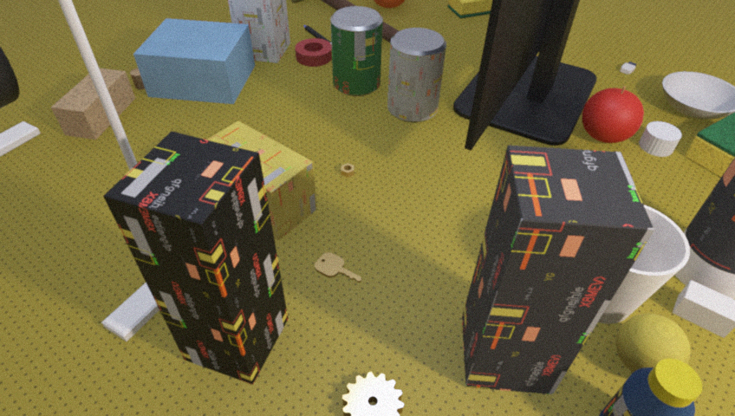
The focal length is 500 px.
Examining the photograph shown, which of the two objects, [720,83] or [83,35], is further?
[720,83]

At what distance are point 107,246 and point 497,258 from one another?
424mm

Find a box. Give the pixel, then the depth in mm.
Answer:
(205, 250), 313 mm

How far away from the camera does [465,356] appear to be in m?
0.453

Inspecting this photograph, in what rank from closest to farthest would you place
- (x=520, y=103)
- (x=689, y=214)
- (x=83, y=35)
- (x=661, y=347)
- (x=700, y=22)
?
(x=83, y=35) < (x=661, y=347) < (x=689, y=214) < (x=520, y=103) < (x=700, y=22)

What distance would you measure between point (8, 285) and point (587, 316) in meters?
0.543

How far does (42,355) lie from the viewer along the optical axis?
0.459 meters

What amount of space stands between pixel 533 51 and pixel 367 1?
45.8 centimetres

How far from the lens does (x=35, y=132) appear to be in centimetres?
68.2

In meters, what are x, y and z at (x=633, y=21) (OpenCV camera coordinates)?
(0.507, -0.357, 0.964)

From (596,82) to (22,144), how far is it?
2.771 ft

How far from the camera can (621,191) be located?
0.310 metres

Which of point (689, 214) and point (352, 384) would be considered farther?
point (689, 214)

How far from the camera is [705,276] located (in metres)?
0.503

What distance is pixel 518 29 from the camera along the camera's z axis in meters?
0.534

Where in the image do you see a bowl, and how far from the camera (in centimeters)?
(699,94), 77.1 centimeters

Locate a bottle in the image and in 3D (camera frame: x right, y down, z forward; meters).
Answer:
(657, 392), at (0.202, 0.128, 0.352)

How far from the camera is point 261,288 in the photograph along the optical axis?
0.405 m

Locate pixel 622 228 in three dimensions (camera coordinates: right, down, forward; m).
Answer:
(0.146, 0.012, 0.290)

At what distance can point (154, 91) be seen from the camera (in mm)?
748
